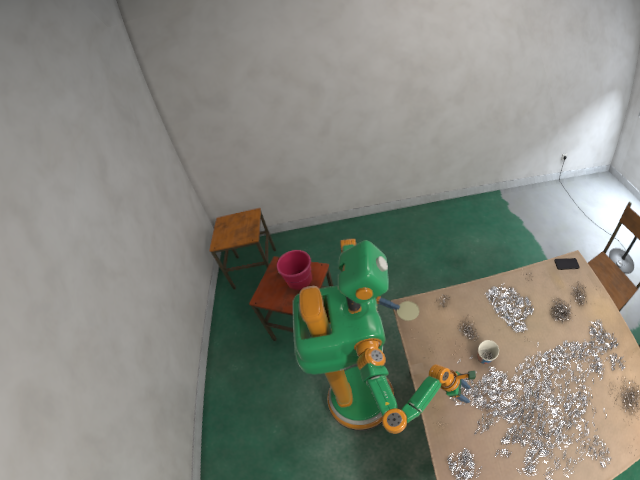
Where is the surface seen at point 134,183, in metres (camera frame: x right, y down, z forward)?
(-1.189, -0.362, 1.753)

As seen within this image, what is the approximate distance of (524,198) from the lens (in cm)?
288.3

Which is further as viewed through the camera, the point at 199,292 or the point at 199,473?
the point at 199,292

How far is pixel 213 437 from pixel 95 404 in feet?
3.360

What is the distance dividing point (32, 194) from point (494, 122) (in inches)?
132.78

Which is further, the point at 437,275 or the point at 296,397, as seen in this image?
the point at 437,275

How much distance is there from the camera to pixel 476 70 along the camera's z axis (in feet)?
7.042

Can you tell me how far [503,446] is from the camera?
2.919 feet

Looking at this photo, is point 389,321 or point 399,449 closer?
point 399,449

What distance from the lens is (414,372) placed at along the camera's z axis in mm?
1212

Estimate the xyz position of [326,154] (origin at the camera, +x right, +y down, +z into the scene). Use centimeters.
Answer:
(5.6, -73.3, 262.8)

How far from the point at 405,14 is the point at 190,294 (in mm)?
2679

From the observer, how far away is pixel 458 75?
218.2 cm

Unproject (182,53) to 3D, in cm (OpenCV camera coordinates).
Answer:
(-101.0, -137.0, 187.5)

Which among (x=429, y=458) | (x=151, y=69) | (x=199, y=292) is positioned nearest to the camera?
(x=429, y=458)

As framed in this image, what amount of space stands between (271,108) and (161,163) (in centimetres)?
95.4

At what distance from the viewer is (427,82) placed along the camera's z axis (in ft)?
7.300

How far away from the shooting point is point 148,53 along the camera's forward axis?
1816 mm

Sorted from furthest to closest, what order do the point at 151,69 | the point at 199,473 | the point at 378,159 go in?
1. the point at 378,159
2. the point at 151,69
3. the point at 199,473

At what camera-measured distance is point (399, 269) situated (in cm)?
256.6

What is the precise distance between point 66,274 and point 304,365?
110.6 centimetres

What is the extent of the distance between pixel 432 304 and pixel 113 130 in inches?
80.96

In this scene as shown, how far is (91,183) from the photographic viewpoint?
4.357 feet
